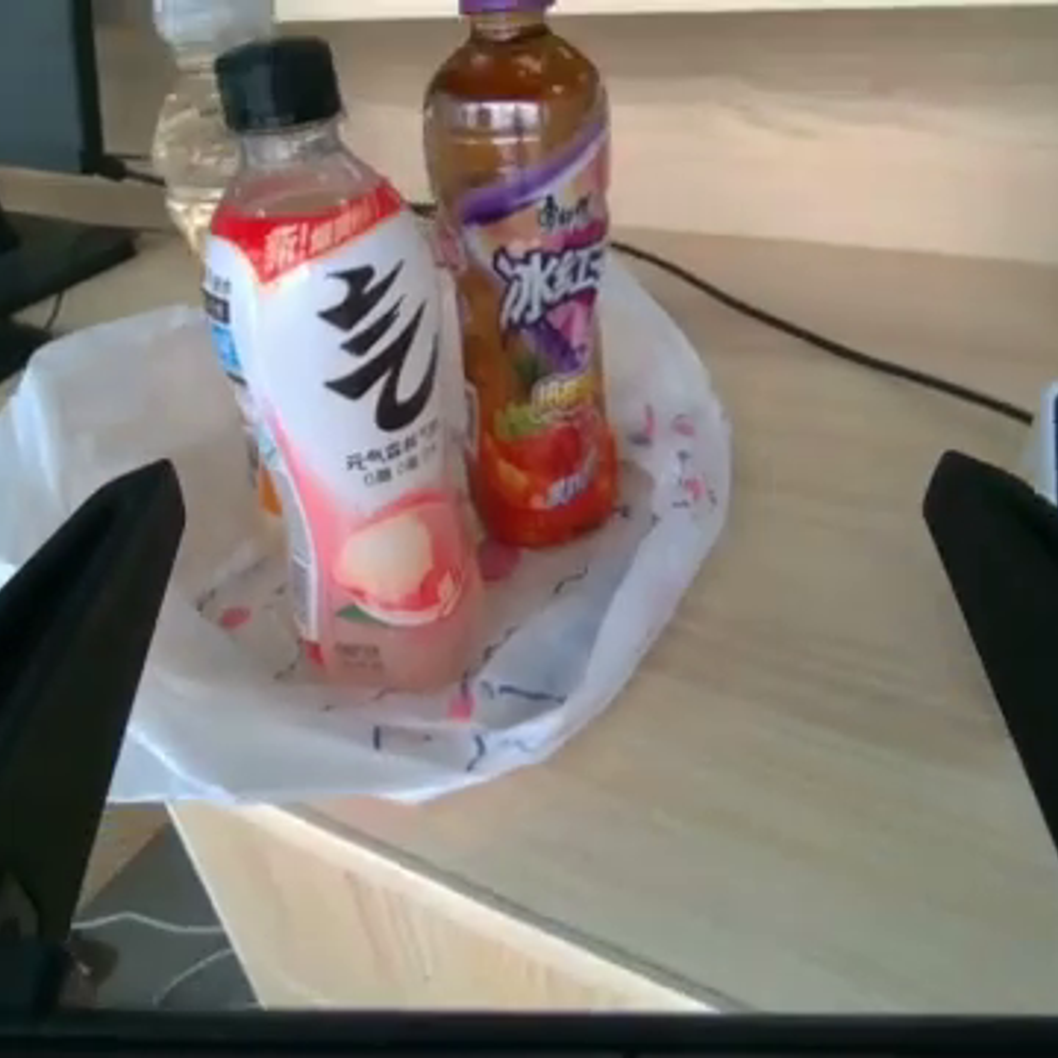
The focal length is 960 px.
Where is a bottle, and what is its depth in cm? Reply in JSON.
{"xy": [515, 121], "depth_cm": 29.6}
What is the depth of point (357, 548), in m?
0.290
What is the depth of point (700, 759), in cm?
30.5
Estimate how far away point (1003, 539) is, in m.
0.108
